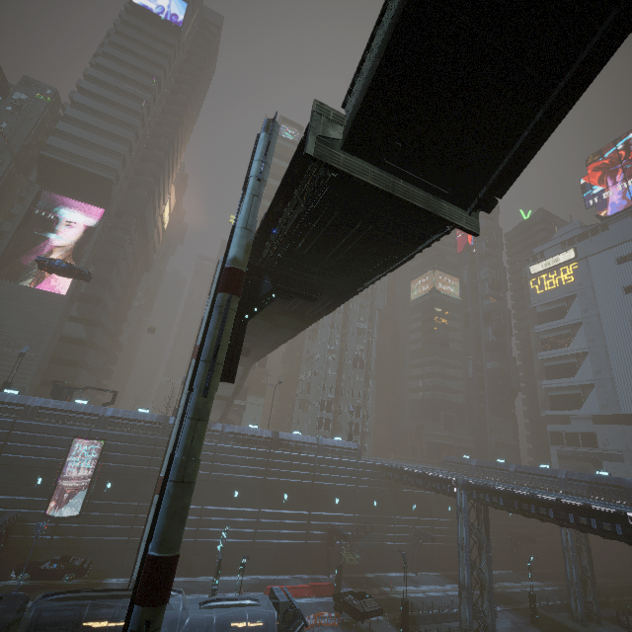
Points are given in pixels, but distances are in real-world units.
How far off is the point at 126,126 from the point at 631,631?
88.9 m

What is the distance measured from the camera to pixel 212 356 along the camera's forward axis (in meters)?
10.3

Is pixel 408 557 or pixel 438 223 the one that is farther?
pixel 408 557

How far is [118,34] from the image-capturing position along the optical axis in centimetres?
5412

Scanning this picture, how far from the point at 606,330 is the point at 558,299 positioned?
37.3 ft

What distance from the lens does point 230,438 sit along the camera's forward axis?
3569 cm

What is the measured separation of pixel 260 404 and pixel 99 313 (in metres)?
29.0

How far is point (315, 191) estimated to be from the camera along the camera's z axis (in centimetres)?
911

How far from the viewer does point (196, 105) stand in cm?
7131

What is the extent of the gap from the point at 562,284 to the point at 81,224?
9739 cm

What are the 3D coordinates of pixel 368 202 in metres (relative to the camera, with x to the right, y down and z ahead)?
(1.53, -3.28, 9.16)

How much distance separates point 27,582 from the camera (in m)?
25.8

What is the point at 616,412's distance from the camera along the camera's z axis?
52.8m

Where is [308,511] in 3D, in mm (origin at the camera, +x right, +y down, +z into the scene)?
(-863, 22720, 36812)

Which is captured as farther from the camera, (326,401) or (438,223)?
(326,401)

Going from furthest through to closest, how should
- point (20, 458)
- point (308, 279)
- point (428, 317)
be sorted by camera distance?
point (428, 317) → point (20, 458) → point (308, 279)

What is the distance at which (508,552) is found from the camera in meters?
46.1

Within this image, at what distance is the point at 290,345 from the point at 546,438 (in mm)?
64235

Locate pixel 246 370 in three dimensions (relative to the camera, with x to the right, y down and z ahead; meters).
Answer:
(-8.25, 6.49, 37.44)

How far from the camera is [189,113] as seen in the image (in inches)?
2564

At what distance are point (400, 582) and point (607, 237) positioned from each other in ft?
228

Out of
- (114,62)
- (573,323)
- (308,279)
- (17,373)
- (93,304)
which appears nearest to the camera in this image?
(308,279)
